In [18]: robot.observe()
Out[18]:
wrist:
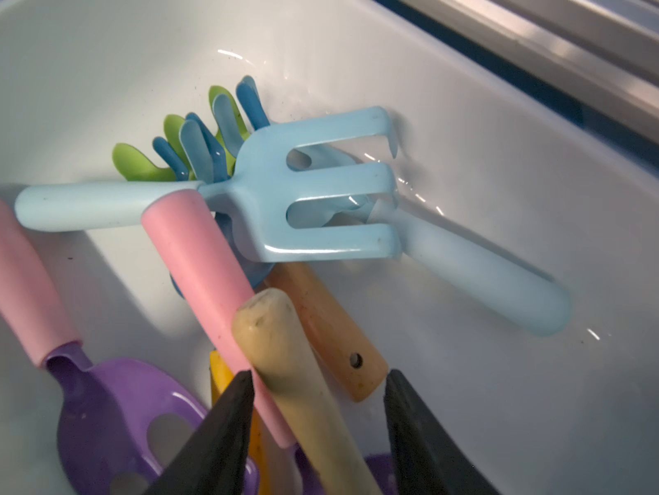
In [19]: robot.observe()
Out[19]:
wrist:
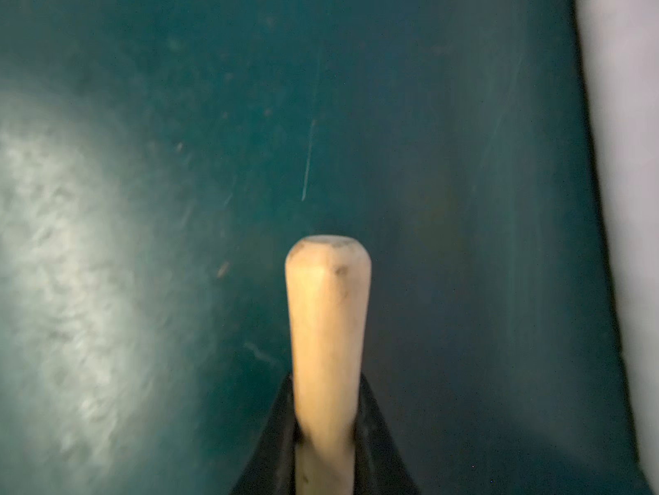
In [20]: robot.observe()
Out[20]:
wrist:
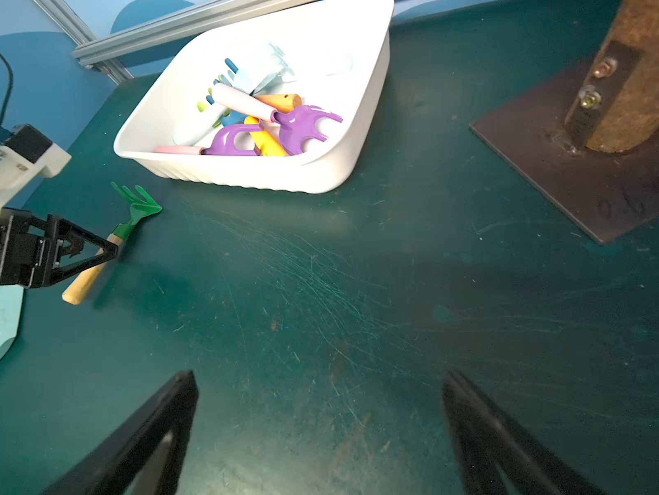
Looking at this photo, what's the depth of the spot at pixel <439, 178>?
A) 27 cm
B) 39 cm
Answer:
A
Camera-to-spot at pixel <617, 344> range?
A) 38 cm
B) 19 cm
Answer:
B
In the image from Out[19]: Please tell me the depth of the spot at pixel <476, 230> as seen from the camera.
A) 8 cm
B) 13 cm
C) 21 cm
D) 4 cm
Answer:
B
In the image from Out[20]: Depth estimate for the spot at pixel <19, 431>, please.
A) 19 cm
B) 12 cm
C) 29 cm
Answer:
C
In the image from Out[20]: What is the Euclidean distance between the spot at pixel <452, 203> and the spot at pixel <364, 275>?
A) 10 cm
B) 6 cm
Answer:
A
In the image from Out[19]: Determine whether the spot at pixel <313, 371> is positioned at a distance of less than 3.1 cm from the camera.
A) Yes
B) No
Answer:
B
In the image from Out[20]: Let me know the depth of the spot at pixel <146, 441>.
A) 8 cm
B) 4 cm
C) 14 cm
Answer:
A
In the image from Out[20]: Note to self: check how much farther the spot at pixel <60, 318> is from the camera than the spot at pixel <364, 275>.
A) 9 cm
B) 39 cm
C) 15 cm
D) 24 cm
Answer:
A
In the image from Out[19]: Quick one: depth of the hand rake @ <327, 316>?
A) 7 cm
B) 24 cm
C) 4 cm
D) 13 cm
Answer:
A
